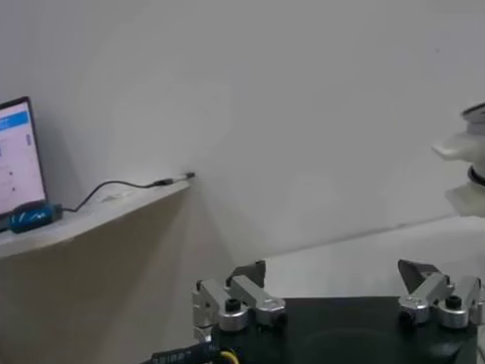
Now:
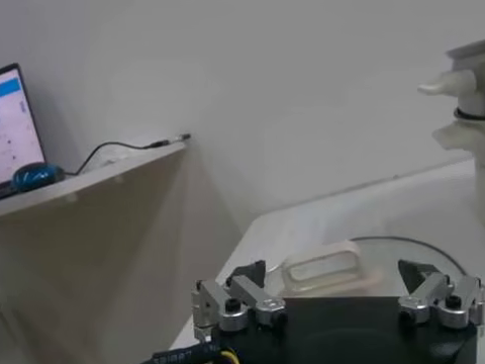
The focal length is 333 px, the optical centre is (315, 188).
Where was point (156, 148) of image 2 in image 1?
[159, 186]
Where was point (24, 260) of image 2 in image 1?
[12, 293]
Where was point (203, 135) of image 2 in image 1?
[207, 175]
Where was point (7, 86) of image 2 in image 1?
[15, 118]
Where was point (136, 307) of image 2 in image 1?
[125, 349]
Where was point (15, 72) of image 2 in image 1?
[25, 105]
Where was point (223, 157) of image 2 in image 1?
[227, 197]
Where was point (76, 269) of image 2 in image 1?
[65, 305]
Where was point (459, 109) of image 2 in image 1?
[473, 170]
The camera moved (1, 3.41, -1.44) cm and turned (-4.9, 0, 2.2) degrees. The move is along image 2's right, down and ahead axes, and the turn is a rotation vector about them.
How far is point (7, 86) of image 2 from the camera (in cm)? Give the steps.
Match in image 1: (15, 118)
Lens distortion: small
With the camera's turn undone = (15, 118) rotated by (4.9, 0, -2.2) degrees = (6, 100)
Disparity in y = 100 - 86 = 14 px
Pixels from centre = 100 - 188 = -88 px
Depth = (focal length * move down - pixels from centre * move ahead) / disparity = (333 * 3.41 - (-88) * (-1.44)) / 14 = (1135.53 - 126.72) / 14 = 1008.81 / 14 = 72.1 cm
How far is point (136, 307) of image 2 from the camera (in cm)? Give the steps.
Match in image 1: (125, 349)
Lens distortion: small
With the camera's turn undone = (125, 349) rotated by (4.9, 0, -2.2) degrees = (138, 322)
Disparity in y = 322 - 307 = 15 px
Pixels from centre = 322 - 188 = 134 px
Depth = (focal length * move down - pixels from centre * move ahead) / disparity = (333 * 3.41 - 134 * (-1.44)) / 15 = (1135.53 - (-192.96)) / 15 = 1328.49 / 15 = 88.6 cm
